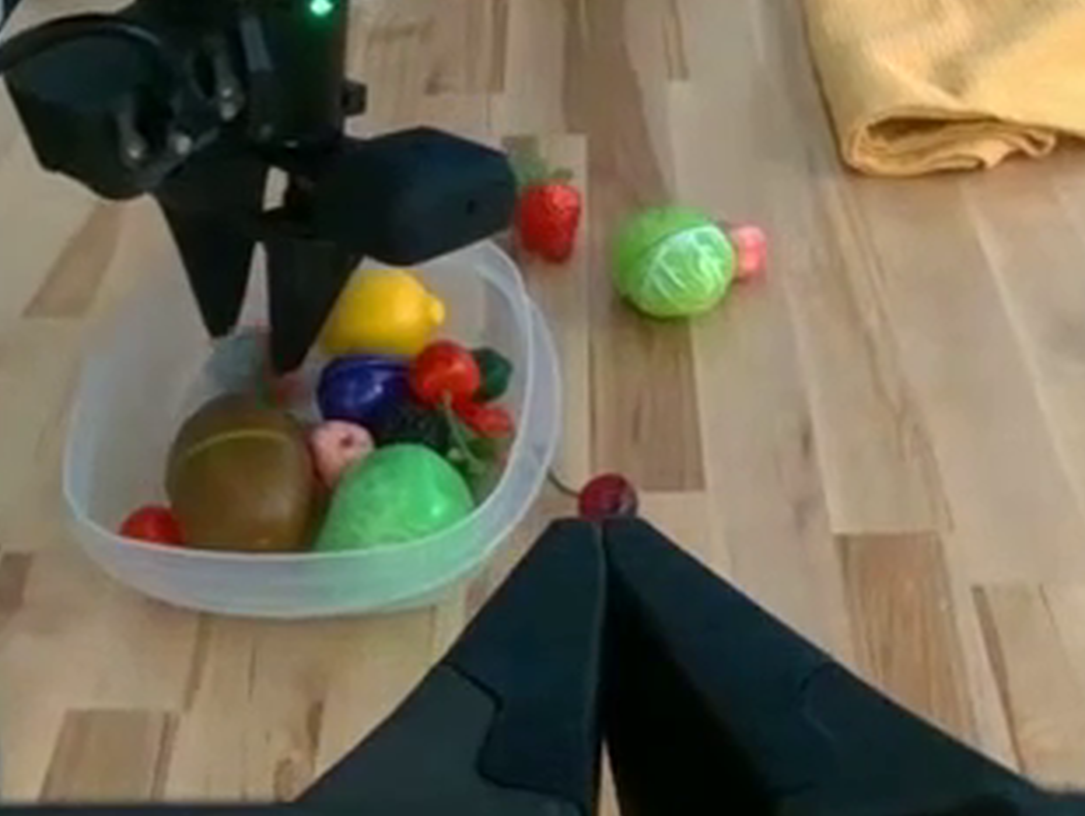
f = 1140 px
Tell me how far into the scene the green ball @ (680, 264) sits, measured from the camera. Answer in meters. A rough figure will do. 0.46 m
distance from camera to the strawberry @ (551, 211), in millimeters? 502 mm
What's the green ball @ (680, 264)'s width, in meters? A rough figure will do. 0.05 m
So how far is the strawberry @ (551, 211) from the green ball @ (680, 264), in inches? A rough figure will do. 3 in
